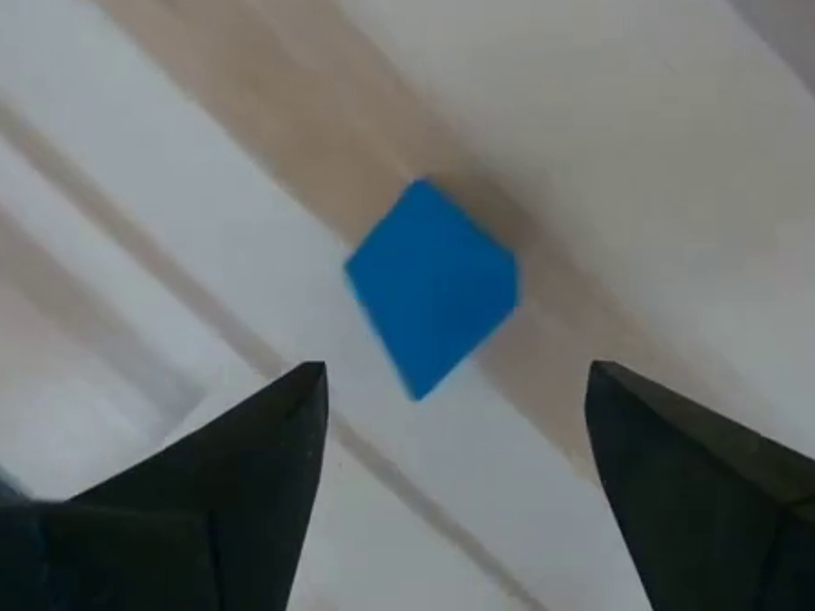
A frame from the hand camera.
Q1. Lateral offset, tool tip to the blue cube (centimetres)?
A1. 1.1 left

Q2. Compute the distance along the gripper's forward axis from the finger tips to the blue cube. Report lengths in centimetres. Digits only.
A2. 2.9

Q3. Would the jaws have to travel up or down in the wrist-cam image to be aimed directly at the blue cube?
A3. up

